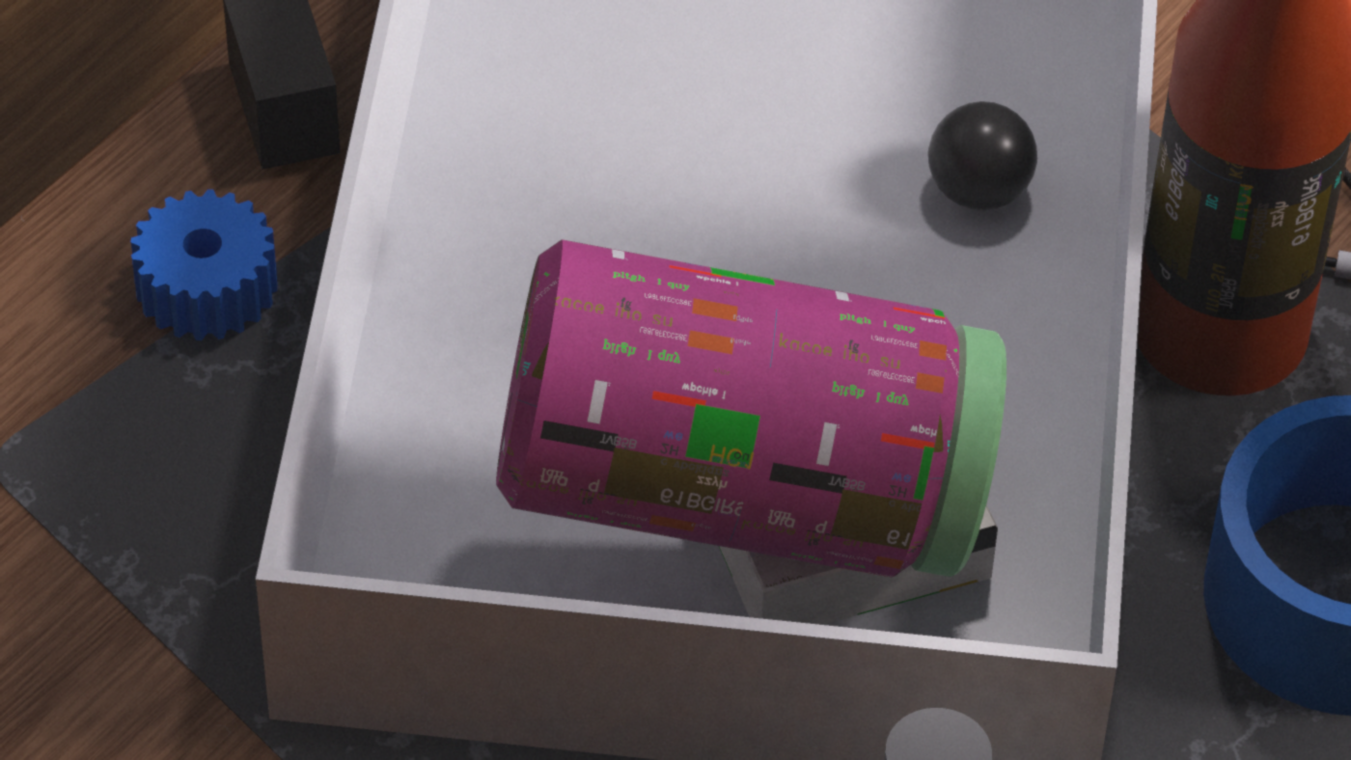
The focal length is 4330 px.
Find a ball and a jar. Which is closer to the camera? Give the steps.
Ball: pixel (982, 155), depth ≈ 147.3 cm
Jar: pixel (751, 413), depth ≈ 130.0 cm
Compare the depths: 130.0 < 147.3
Closer to the camera: jar
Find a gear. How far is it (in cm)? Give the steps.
Position in the image: (204, 264)
Edge pixels: (133, 270), (274, 259)
Size in pixels = √((274 − 133)² + (270 − 259)²) = 141 px
Physical size ≈ 4.7 cm
Depth = focal length × physical size / size in pixels = 4330 × 4.7 / 141 = 144.3 cm
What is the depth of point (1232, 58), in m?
1.341
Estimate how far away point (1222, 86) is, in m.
1.348
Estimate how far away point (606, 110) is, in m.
1.526
